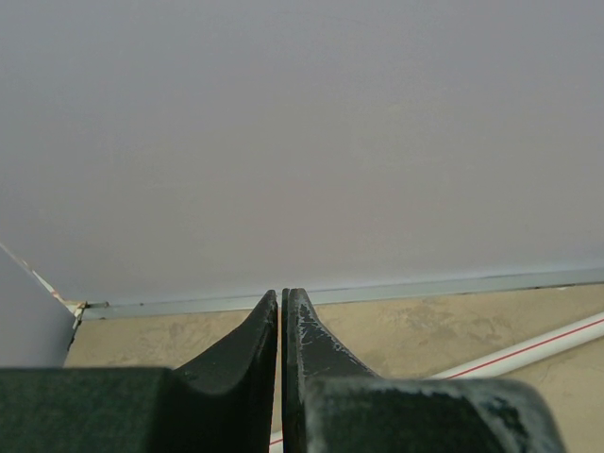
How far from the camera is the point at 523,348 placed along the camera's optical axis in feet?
1.527

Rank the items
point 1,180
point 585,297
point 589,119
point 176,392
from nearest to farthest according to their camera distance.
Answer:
1. point 176,392
2. point 589,119
3. point 1,180
4. point 585,297

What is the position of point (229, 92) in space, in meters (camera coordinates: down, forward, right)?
(-0.122, 0.373, -0.066)

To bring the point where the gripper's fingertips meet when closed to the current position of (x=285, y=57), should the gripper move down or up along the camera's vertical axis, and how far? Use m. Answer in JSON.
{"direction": "up", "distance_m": 0.172}

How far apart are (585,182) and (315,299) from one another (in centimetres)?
36.1

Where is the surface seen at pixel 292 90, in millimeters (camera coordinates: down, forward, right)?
(-124, 370, -9)

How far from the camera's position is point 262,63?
35.3 centimetres

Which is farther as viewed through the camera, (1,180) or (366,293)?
(366,293)

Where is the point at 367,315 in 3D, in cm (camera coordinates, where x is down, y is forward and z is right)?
(12.1, 54.9, 8.9)

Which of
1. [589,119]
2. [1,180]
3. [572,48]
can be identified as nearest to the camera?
[572,48]

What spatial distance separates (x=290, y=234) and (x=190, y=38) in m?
0.252

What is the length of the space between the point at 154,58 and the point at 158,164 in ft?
0.385

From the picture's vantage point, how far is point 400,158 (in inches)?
16.68

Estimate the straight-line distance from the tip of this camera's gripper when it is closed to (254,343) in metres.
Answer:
0.055

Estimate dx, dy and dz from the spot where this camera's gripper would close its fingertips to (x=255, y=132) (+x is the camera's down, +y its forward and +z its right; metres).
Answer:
(-0.119, 0.256, -0.041)

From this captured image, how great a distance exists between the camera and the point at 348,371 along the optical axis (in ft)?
0.257

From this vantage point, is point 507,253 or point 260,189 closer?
point 260,189

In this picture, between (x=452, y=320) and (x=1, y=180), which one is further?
(x=452, y=320)

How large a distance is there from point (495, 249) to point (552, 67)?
0.250 m

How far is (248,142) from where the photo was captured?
1.355ft

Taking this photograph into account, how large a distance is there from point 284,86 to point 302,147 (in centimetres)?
6.9

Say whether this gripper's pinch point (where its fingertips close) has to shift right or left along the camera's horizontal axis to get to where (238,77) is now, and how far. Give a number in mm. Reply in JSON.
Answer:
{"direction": "left", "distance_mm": 52}

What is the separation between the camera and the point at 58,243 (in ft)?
1.729

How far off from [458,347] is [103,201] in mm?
465

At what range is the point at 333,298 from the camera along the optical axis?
0.576m

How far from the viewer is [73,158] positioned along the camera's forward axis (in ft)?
1.405

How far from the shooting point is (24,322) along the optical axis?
555 millimetres
